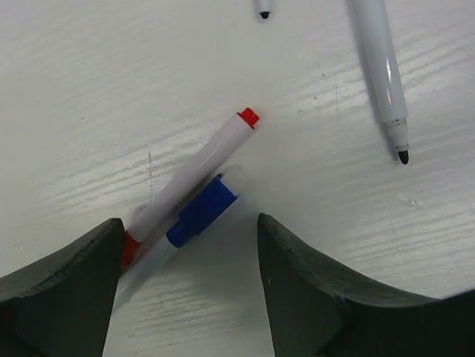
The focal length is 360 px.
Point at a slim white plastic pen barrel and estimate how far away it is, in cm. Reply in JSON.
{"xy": [386, 70], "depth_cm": 13.7}
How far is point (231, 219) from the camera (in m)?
0.15
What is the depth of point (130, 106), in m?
0.15
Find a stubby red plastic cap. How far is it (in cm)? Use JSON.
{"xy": [249, 116], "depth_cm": 14.6}
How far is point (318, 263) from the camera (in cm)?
9.3
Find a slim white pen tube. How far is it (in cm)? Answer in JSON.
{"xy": [236, 130], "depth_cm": 14.9}
